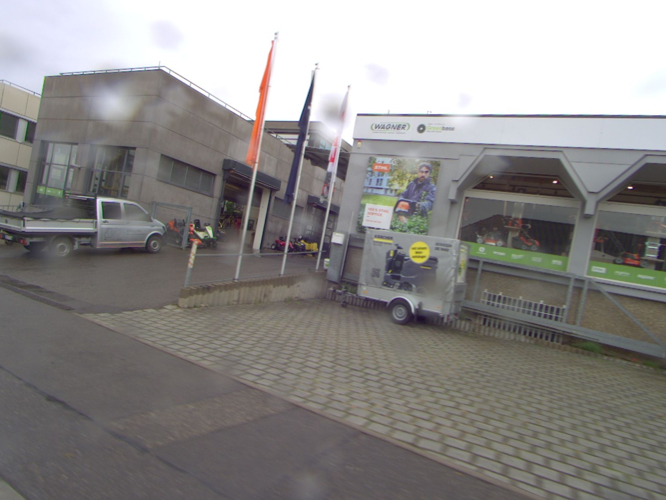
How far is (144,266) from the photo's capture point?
13.0 metres

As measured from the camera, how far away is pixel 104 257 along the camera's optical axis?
1387 centimetres

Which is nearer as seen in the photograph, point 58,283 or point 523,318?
point 58,283

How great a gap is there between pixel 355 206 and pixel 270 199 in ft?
44.8

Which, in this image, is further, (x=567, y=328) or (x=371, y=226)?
(x=371, y=226)

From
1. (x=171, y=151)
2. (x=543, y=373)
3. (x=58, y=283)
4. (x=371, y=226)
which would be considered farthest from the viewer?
(x=171, y=151)

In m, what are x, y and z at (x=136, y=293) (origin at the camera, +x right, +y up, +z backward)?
(-4.46, -0.94, -9.23)

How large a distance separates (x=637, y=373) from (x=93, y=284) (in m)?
12.4

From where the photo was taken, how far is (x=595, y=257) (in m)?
13.2

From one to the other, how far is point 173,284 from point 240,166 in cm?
1381

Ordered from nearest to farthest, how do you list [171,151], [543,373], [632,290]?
[543,373] < [632,290] < [171,151]

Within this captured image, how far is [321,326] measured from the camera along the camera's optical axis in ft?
29.6

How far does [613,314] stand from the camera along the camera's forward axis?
10842 mm

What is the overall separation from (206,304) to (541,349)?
8.30 meters

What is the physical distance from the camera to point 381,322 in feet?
35.7

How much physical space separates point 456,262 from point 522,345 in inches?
108

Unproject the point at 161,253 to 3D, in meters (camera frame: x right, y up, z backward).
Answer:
(-6.79, -0.13, -16.18)

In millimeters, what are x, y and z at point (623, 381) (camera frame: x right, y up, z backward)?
(5506, -2389, -7795)

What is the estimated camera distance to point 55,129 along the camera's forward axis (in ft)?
74.1

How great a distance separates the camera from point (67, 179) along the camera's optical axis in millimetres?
21942

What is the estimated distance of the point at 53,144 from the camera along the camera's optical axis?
2274 cm

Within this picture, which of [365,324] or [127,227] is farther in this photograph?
[127,227]

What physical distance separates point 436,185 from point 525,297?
4.19m
